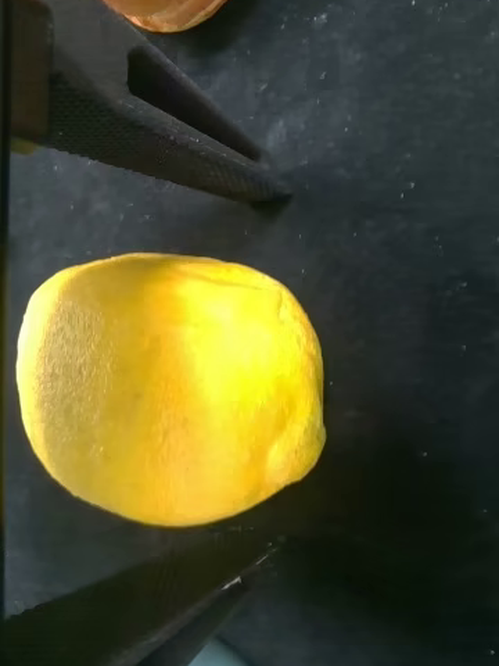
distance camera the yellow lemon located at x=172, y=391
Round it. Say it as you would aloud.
three inches

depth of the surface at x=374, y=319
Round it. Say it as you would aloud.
four inches

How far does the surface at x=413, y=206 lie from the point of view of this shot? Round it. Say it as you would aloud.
four inches

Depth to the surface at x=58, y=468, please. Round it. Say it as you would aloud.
four inches

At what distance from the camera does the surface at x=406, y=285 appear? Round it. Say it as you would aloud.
four inches

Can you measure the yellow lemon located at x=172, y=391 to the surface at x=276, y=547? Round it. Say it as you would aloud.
two inches

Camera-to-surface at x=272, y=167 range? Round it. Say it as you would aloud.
five inches

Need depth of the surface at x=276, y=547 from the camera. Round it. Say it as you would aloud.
five inches

